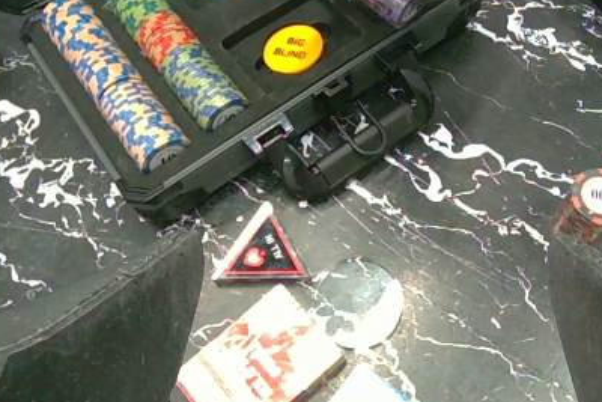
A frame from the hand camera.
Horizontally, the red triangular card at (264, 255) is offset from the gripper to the left.
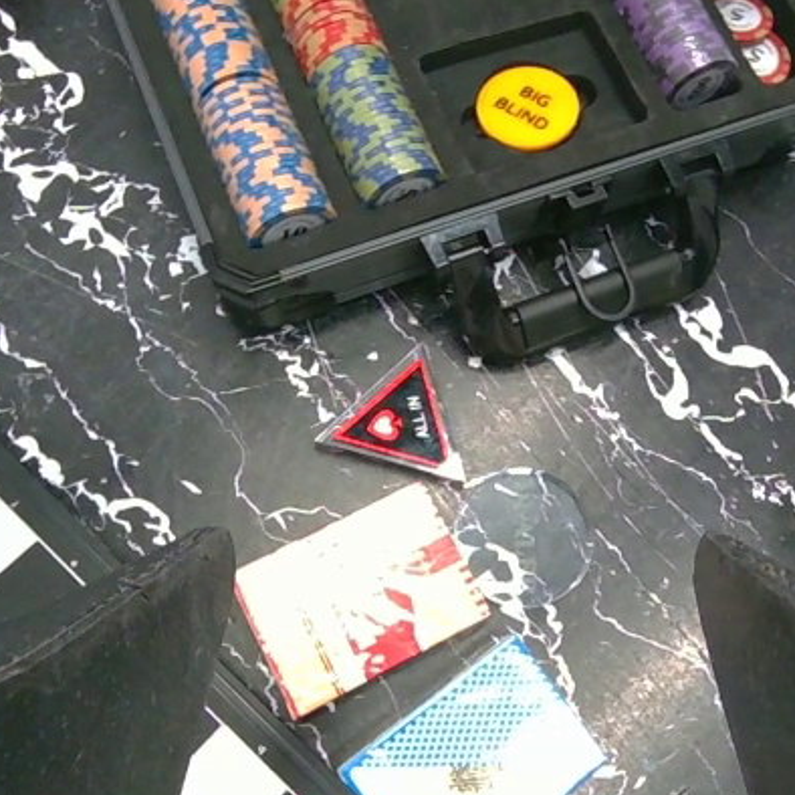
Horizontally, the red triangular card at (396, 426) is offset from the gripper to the left.
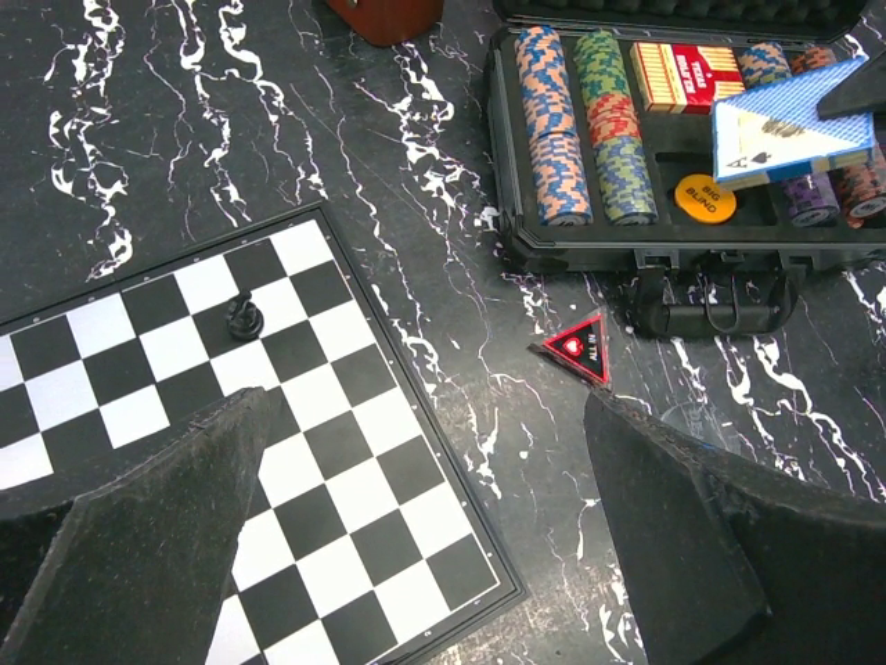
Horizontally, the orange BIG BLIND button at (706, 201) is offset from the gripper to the right.
